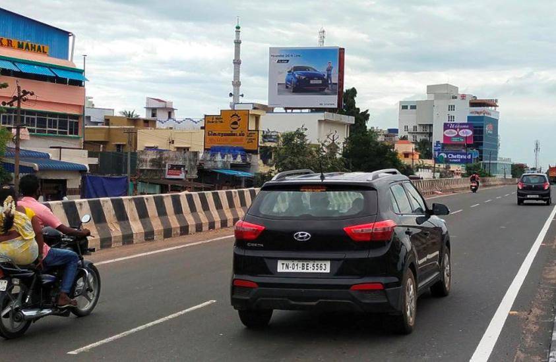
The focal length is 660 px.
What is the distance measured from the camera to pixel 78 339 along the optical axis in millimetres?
6543

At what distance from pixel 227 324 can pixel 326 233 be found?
175 cm

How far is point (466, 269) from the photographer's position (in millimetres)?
11180

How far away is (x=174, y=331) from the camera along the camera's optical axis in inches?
270

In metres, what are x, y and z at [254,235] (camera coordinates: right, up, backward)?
(-0.23, -0.53, -6.40)

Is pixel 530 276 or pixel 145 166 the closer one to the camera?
pixel 530 276

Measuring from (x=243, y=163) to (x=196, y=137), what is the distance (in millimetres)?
12894

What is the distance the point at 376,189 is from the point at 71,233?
10.7ft

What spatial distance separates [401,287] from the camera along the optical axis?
6207mm

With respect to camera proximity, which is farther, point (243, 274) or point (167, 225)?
point (167, 225)

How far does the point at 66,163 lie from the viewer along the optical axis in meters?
45.6

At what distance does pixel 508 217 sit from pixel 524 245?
9178 millimetres

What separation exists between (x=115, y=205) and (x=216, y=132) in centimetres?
5604

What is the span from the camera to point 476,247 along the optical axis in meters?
14.4

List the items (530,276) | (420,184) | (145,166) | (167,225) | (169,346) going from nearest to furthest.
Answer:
(169,346)
(530,276)
(167,225)
(420,184)
(145,166)

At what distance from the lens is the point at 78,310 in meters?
7.43

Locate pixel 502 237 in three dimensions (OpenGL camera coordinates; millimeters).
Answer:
(5654, -1422, -16672)

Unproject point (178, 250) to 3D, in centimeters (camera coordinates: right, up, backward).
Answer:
(-201, -141, -1337)

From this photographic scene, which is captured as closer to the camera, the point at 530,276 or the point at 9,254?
the point at 9,254

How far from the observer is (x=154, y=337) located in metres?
6.59

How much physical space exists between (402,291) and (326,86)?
74521mm

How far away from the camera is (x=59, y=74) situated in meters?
50.6

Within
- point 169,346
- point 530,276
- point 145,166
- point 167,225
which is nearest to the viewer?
point 169,346
